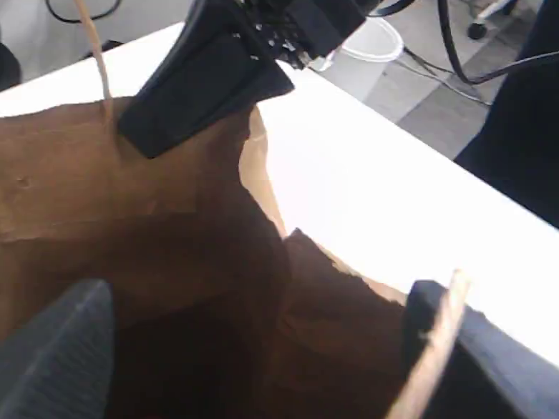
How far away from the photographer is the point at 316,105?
31.44 inches

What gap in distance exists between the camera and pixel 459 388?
101 millimetres

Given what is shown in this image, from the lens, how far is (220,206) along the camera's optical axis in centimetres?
30.4

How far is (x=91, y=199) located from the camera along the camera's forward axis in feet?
0.961

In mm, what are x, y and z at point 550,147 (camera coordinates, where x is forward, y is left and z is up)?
(774, -318, 74)

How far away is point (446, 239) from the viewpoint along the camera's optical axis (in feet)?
2.255

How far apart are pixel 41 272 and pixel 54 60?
1.446 meters

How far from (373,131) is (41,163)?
57.0 cm

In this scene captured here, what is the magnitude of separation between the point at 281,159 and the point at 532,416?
633 mm

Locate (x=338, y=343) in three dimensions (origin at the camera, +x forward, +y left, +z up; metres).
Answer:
(0.273, -0.024, -0.055)

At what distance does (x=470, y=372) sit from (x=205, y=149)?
8.48 inches

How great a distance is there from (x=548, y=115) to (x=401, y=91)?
1.717 meters

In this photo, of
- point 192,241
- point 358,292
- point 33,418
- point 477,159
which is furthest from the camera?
point 477,159

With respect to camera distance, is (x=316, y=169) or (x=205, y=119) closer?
(x=205, y=119)

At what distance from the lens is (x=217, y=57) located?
0.263 m

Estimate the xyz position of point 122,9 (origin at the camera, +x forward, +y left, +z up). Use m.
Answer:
(1.428, 0.355, 0.453)

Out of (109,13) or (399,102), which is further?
(399,102)

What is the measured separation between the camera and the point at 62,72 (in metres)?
0.687

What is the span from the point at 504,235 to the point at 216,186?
0.503 meters

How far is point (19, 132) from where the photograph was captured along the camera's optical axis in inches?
10.00

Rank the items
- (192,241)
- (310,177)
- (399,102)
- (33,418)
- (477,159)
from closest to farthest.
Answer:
(33,418) → (192,241) → (310,177) → (477,159) → (399,102)

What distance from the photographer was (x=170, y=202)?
30.8cm
